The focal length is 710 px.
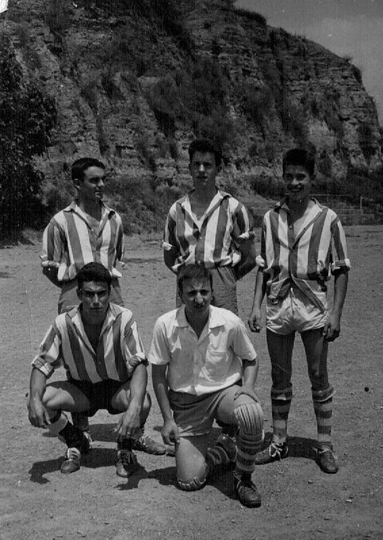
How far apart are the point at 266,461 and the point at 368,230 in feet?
76.0

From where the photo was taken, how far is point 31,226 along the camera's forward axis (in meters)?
19.0

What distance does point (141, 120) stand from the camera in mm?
26125

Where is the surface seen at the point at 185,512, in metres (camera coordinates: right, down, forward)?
(-0.03, 1.20, 3.52)

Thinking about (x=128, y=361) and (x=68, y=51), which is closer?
(x=128, y=361)

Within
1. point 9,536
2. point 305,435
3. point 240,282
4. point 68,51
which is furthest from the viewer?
point 68,51

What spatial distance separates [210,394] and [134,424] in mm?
483

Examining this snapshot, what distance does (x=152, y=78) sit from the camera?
27750 mm

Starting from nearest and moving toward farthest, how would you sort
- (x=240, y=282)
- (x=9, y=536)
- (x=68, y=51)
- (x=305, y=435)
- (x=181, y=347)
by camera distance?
(x=9, y=536) → (x=181, y=347) → (x=305, y=435) → (x=240, y=282) → (x=68, y=51)

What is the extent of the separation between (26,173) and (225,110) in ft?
46.0

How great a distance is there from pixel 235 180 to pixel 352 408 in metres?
23.7

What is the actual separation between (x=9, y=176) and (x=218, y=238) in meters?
14.4

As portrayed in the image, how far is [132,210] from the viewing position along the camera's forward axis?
2166 cm

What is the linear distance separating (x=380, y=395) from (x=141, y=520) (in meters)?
2.80

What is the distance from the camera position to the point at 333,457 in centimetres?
417

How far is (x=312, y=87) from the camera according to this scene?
36.5 m

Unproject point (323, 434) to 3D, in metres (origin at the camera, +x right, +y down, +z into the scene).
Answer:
(0.79, 1.00, 4.29)

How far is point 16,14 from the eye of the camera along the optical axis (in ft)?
81.5

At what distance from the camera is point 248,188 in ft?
94.2

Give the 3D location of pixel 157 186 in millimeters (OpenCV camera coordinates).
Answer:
(-1187, -2891, 24703)

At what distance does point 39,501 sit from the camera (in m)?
3.64

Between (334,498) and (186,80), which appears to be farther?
(186,80)

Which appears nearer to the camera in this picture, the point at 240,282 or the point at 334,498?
the point at 334,498
